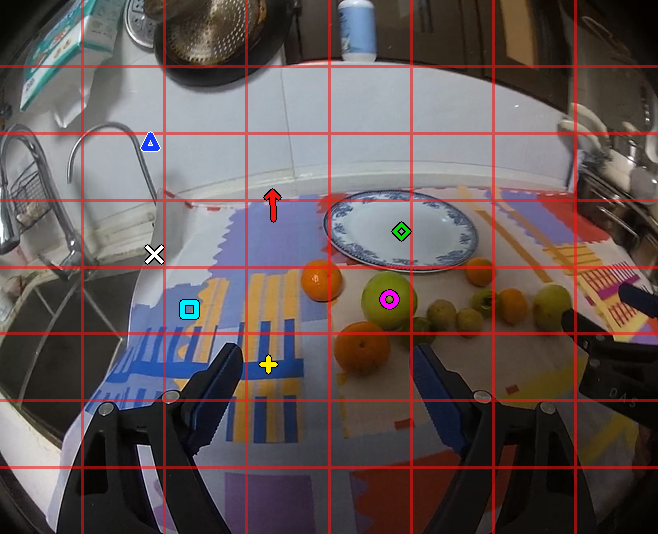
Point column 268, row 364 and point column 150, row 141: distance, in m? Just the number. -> 0.432
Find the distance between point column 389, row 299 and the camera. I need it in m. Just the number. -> 0.190
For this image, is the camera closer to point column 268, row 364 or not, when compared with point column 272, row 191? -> yes
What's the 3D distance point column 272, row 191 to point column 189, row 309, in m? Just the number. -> 0.249
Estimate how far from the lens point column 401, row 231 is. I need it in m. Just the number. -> 0.328
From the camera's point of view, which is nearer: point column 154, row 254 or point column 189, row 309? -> point column 189, row 309
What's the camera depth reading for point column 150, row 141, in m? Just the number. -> 0.321
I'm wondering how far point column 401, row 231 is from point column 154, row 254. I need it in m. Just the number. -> 0.353
